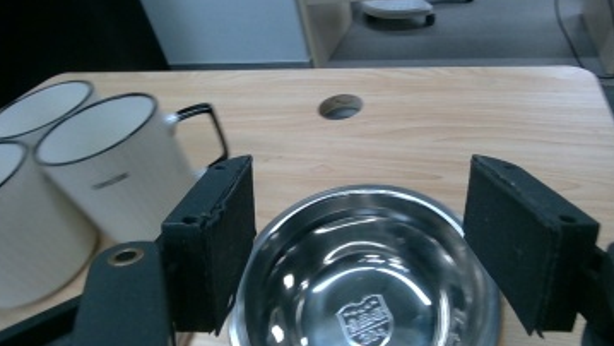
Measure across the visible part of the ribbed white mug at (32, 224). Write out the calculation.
Actual size ≈ 10.4 cm
Edge pixels: (32, 160), (32, 300)
Size in pixels = 300 - 160 = 140 px
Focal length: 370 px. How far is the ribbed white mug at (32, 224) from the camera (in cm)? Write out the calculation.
Depth = focal length × actual size / size in pixels = 370 × 10.4 / 140 = 27.5 cm
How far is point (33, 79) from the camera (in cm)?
136.1
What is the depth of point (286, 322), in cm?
21.5
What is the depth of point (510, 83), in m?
0.382
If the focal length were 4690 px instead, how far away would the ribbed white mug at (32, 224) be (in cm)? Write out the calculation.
Depth = focal length × actual size / size in pixels = 4690 × 10.4 / 140 = 348.4 cm
